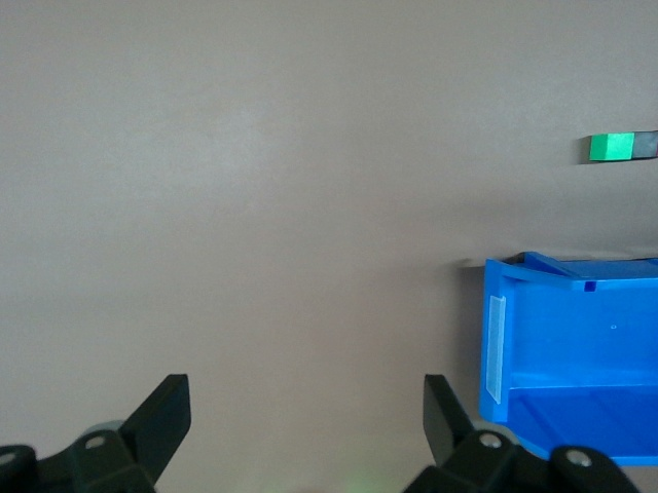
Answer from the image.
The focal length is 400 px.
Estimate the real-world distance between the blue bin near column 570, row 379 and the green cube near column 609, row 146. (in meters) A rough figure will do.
Estimated: 0.36 m.
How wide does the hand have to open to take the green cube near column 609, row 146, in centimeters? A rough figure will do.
I'd say 3 cm.
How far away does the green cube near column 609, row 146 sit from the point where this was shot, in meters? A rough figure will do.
Depth: 0.53 m.
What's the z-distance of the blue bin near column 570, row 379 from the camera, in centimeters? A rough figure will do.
I'd estimate 62 cm.
